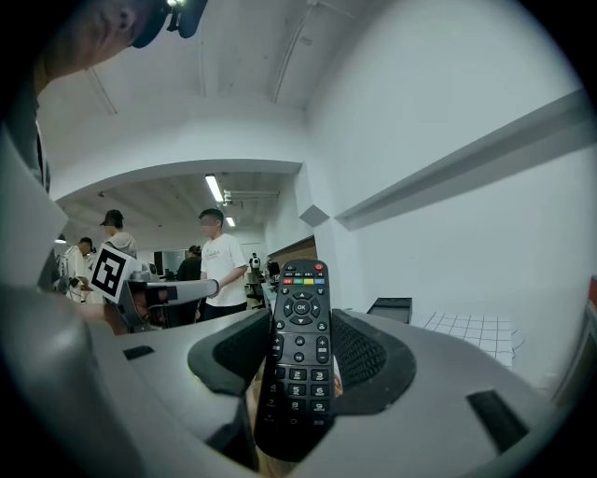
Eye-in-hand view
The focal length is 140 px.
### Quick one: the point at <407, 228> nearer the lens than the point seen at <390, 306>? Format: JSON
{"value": false}

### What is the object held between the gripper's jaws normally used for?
Controlling a TV or similar device

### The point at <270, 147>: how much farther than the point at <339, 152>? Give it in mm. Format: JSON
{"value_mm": 236}

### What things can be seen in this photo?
There is a black remote control, a gripper with dark textured pads, a black-and-white square marker, a dark tray-like object, a white sheet with a grid pattern, several people and some ceiling lights.

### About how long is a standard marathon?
A standard marathon is about 42.2 kilometres long.

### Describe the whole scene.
A gripper holds a black remote control upright in a room with white walls, seen through a wide-angle lens. Several people are standing in the background beyond a wide arched opening, and part of a person's face is close by at the top left. A dark tray-like object and a white surface with a grid pattern are to the right.

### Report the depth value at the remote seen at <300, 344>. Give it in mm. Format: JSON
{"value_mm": 89}

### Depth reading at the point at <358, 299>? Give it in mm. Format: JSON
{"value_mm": 1257}

